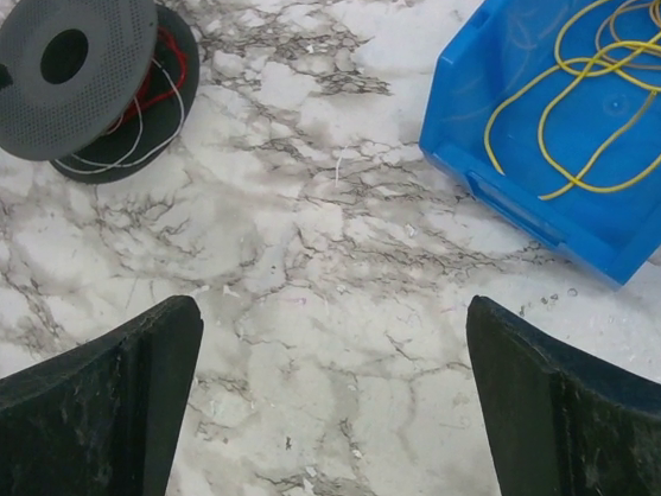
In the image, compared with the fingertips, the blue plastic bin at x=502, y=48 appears higher.
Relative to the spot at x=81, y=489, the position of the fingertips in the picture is higher.
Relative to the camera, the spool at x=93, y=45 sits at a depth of 45 cm.
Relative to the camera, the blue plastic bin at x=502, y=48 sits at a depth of 32 cm.
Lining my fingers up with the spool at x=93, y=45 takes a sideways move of 22 cm left.
